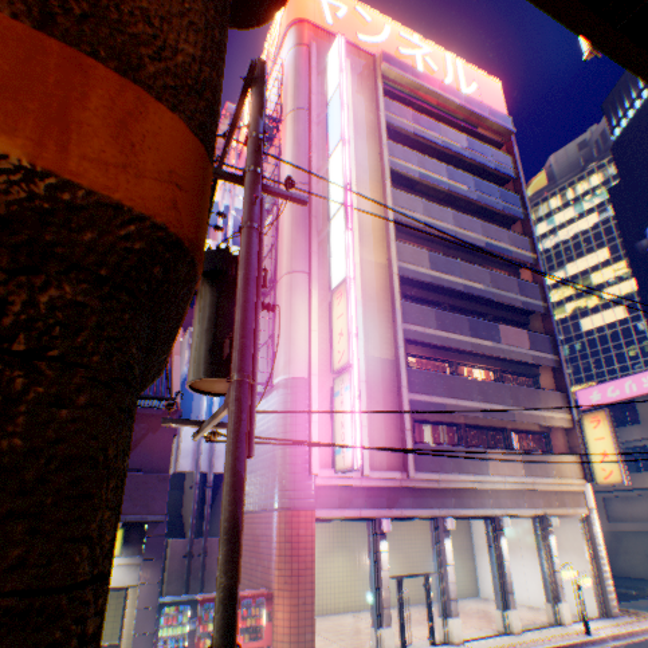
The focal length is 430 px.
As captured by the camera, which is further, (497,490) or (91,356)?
(497,490)

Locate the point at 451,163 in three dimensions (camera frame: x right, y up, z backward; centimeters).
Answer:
(784, 976, -2700)

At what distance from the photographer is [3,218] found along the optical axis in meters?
0.84

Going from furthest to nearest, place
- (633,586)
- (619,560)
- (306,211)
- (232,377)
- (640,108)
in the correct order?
1. (640,108)
2. (619,560)
3. (633,586)
4. (306,211)
5. (232,377)

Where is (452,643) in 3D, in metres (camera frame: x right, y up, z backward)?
(4.51, -11.19, -14.14)

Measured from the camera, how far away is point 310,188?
19282 millimetres

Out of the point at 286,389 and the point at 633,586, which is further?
the point at 633,586

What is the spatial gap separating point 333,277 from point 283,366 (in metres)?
4.18

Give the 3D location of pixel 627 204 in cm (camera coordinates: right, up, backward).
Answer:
(4191, 1628, -5996)

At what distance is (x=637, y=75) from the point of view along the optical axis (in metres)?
5.64

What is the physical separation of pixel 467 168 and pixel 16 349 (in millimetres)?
29853

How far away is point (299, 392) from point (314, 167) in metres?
10.4

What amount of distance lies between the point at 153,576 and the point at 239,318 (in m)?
10.5

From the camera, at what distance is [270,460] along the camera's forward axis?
1528cm

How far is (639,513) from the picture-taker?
2634 cm

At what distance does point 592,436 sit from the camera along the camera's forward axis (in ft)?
65.0

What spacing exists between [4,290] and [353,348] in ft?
47.0

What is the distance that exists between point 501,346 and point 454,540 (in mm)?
12036

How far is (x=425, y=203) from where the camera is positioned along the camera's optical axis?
22.5 m

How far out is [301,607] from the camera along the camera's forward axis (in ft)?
41.0

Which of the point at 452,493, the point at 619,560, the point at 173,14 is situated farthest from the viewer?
the point at 619,560

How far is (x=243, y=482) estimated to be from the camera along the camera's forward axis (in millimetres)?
3815

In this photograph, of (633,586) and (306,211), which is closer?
(306,211)
